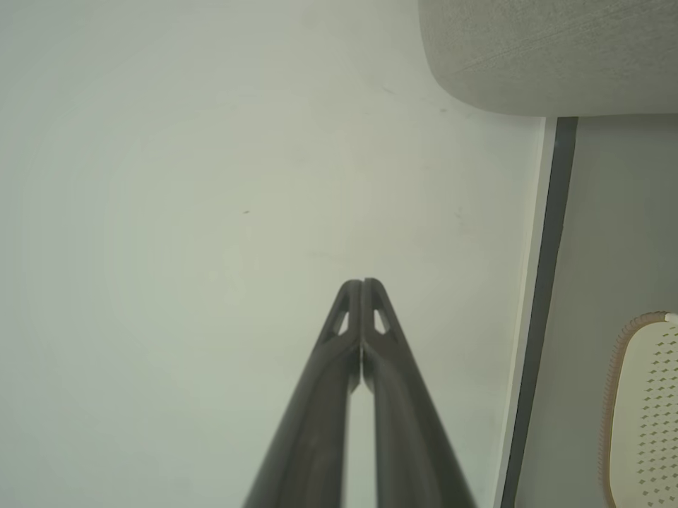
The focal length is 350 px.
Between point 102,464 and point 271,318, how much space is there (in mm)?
490

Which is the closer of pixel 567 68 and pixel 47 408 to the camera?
pixel 567 68

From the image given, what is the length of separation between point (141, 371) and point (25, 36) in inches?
22.04

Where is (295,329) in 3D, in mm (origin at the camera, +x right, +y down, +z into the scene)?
(-84, 148, 684)

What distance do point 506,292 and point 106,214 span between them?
0.745 m

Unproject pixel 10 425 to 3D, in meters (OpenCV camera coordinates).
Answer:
(-0.629, 0.328, 0.688)

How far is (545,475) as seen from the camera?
760mm

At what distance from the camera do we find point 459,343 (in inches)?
28.81

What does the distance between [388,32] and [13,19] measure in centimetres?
51.8

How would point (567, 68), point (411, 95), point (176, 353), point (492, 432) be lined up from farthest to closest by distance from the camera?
point (492, 432) > point (176, 353) > point (411, 95) > point (567, 68)

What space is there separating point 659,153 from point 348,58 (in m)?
0.460

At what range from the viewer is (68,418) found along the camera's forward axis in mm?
700

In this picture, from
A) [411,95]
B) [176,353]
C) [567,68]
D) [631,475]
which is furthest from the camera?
[176,353]

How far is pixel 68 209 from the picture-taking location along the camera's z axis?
1.875 feet

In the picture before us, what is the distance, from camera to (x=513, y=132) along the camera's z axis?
0.586 metres

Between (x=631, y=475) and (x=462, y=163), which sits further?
(x=462, y=163)

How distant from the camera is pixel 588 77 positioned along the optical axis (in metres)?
0.216

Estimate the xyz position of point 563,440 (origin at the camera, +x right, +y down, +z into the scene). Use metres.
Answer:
(0.476, 0.398, 0.684)

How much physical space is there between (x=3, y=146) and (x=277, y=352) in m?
0.540

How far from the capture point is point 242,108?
542mm

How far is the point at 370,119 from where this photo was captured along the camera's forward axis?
0.561 meters

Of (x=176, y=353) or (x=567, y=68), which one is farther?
(x=176, y=353)

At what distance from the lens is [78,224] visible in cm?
58.0
